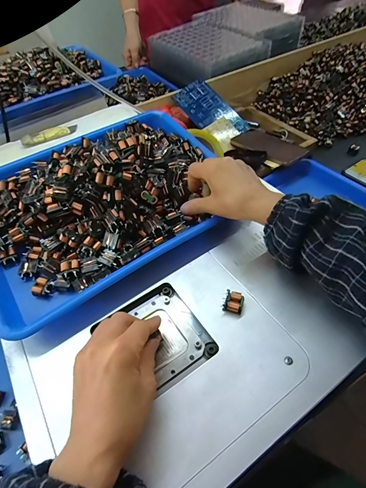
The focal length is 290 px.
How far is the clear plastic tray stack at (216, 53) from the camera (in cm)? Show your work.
Endpoints: (161, 75), (267, 40)
Real size ≈ 37.3 cm
Size in pixels = √((267 - 161)² + (75 - 40)²) = 112 px
Distance = focal length × real size / size in pixels = 290 × 37.3 / 112 = 96.6 cm
